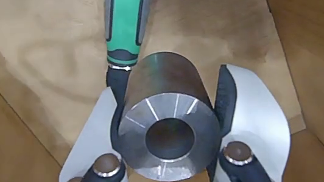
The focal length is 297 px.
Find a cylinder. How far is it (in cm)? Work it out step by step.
Pixel: (165, 135)
Edges: (122, 117), (215, 117)
Apparent size = 215 - 122 = 93 px
Real size ≈ 3.1 cm
Depth = focal length * real size / apparent size = 297 * 3.1 / 93 = 9.9 cm
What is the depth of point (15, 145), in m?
0.22
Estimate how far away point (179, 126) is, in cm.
10.4
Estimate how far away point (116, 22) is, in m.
0.19
